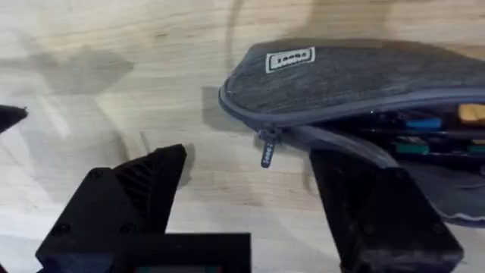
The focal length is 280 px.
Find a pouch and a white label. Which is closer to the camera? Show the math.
Pouch: pixel (295, 87), depth ≈ 18.5 cm
White label: pixel (280, 60), depth ≈ 20.8 cm
Comparison: 18.5 < 20.8
Answer: pouch
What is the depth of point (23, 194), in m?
0.412
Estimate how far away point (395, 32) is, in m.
0.222
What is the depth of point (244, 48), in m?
0.255
